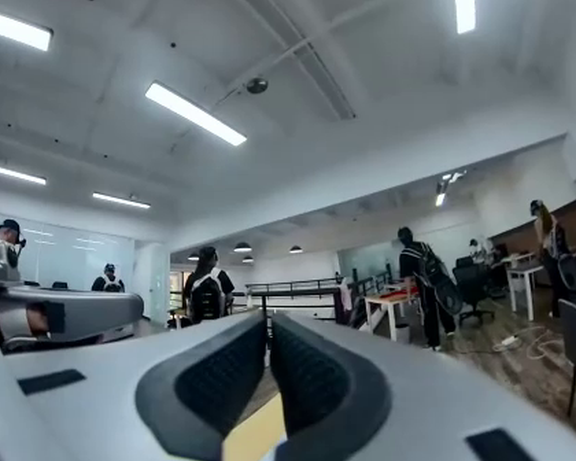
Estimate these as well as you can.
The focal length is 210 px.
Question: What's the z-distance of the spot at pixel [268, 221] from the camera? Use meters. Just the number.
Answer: 3.607

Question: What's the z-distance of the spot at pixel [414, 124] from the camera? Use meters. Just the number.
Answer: 2.433

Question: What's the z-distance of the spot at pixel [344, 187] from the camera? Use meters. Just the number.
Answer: 2.915

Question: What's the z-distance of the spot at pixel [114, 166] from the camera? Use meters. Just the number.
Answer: 3.632

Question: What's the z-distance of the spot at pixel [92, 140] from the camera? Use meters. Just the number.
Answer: 2.738

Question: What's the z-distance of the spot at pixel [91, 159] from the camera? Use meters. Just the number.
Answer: 3.217

